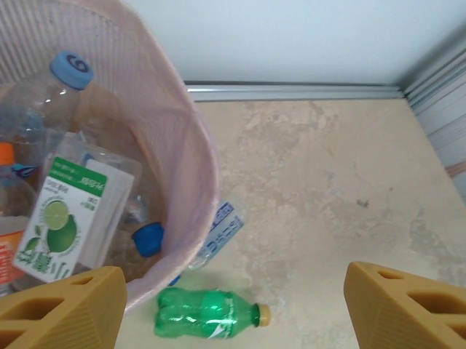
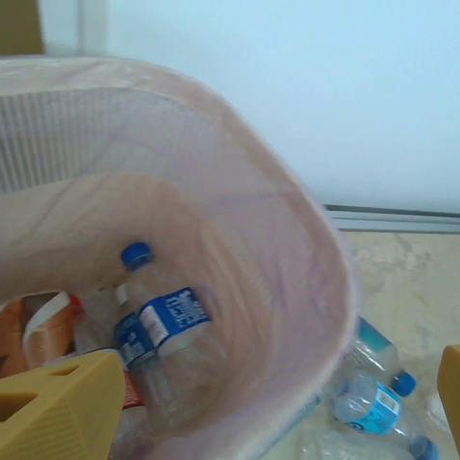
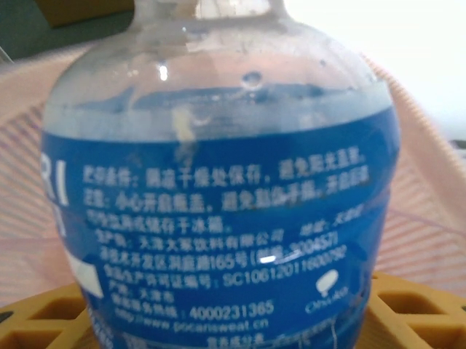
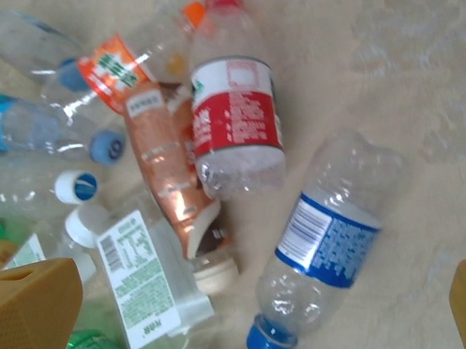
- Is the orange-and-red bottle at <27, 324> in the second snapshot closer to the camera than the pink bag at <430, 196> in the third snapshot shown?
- no
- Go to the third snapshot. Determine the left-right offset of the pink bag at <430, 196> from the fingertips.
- right by 101 mm
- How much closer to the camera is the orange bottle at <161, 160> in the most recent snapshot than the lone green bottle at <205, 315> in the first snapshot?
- 97 mm
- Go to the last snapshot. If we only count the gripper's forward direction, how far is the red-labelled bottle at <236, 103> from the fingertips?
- 159 mm
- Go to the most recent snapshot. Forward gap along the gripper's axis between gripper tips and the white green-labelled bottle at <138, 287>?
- 130 mm
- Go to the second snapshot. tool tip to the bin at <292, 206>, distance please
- 154 mm
